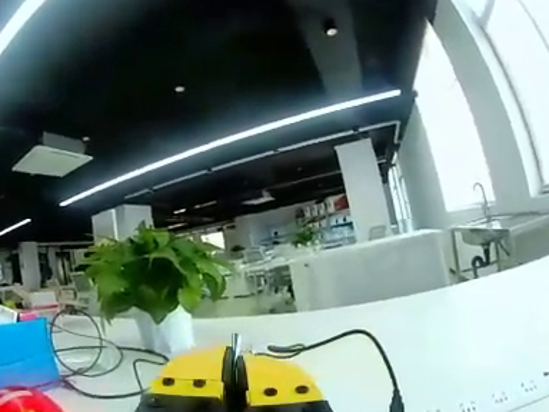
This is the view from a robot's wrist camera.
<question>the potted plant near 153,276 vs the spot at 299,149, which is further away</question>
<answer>The spot at 299,149</answer>
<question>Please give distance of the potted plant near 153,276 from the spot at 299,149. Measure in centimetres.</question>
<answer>451.0 centimetres</answer>
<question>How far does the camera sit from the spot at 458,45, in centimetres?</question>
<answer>181.2 centimetres</answer>
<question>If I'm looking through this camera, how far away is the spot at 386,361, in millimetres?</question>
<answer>267 millimetres</answer>
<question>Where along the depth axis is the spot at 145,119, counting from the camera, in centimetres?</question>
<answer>327.1 centimetres</answer>
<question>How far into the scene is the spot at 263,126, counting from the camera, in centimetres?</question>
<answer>392.5 centimetres</answer>
